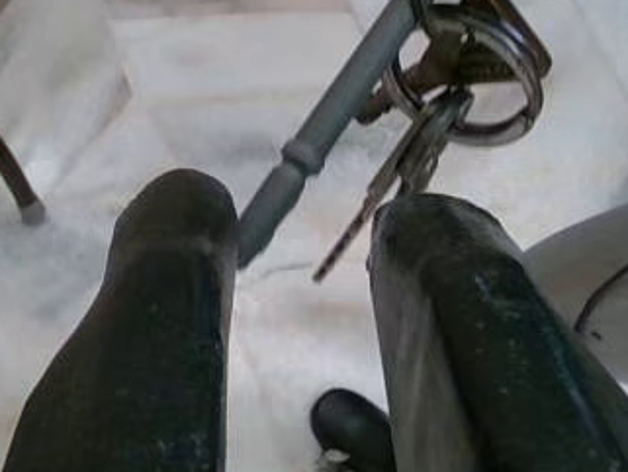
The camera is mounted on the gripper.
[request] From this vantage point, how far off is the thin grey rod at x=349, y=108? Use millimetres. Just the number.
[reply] 121
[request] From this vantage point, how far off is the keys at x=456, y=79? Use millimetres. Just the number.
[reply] 116
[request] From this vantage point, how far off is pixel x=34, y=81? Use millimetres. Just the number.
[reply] 898
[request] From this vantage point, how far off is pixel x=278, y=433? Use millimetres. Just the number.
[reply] 811
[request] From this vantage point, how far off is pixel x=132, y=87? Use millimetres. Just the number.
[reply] 922
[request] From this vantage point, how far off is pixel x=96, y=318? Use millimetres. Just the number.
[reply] 70
